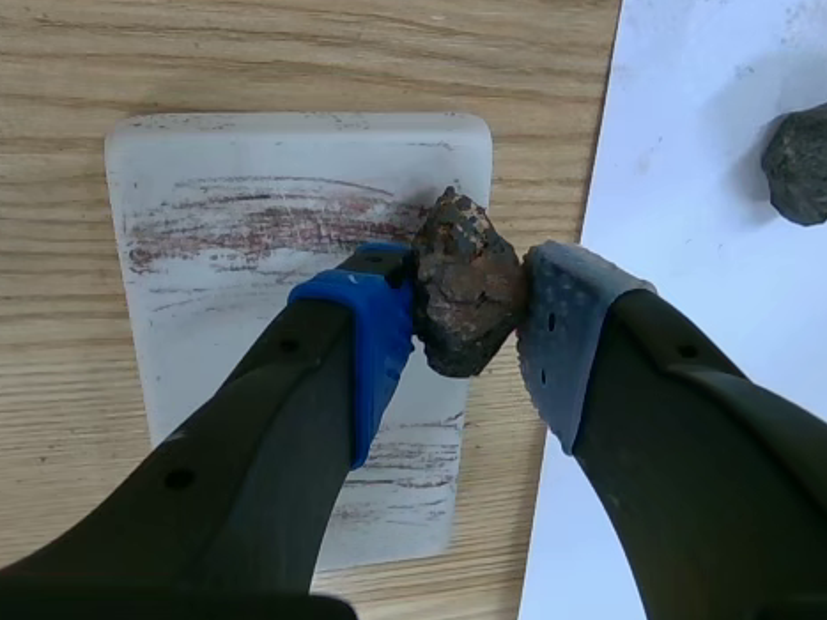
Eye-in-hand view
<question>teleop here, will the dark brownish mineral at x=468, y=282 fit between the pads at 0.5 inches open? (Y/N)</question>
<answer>N</answer>
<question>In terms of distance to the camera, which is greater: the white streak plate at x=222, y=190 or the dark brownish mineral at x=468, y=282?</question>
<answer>dark brownish mineral</answer>
